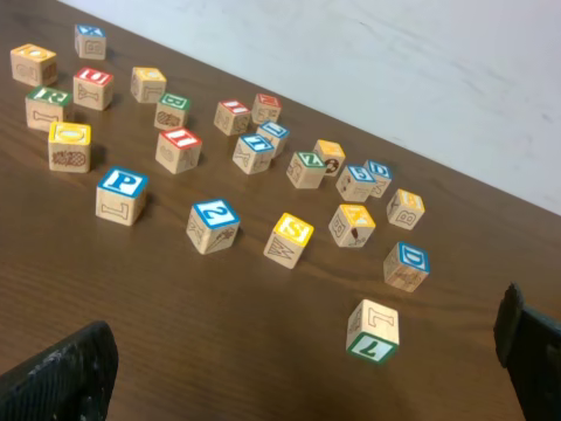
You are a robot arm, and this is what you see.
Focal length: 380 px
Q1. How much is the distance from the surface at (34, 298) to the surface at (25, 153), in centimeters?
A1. 15.1cm

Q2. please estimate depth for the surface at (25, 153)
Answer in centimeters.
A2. 33.1cm

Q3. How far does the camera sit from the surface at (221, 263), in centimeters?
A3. 31.2cm

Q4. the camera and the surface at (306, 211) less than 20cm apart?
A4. No

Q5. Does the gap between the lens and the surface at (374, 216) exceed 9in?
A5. Yes

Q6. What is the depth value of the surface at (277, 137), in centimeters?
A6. 43.1cm

